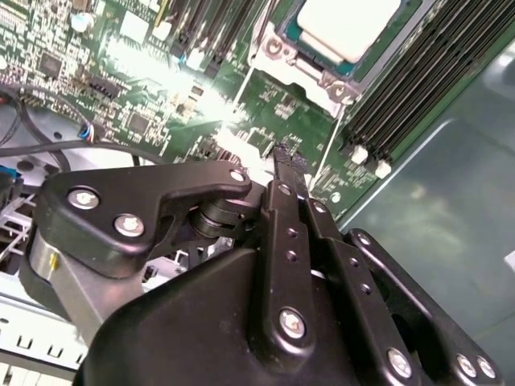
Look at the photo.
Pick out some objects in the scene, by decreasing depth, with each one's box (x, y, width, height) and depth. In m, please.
black cable: [19, 102, 52, 70]; 0.210 m
black cable: [7, 84, 86, 42]; 0.195 m
black memory slot: [349, 0, 117, 134]; 0.193 m
black memory slot: [369, 7, 115, 142]; 0.189 m
green circuit board: [0, 0, 377, 217]; 0.187 m
black memory slot: [204, 0, 49, 78]; 0.180 m
black memory slot: [381, 6, 134, 148]; 0.176 m
black memory slot: [199, 0, 34, 51]; 0.174 m
black memory slot: [171, 0, 40, 57]; 0.172 m

